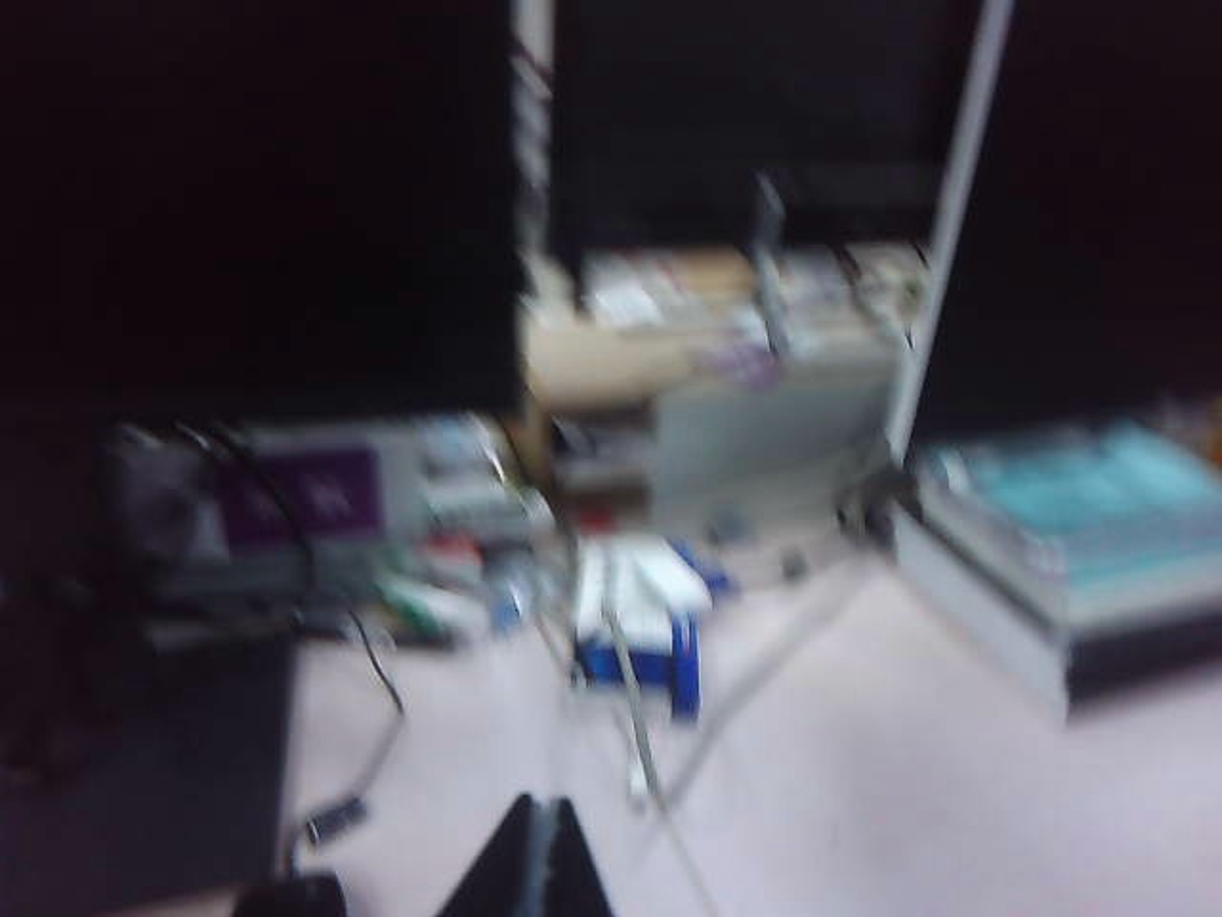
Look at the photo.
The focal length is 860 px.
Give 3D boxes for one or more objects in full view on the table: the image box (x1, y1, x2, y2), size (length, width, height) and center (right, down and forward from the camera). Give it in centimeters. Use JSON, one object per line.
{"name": "white cable", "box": [601, 550, 666, 812], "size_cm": [19.1, 1.3, 2.4], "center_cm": [1.2, 16.8, 64.5]}

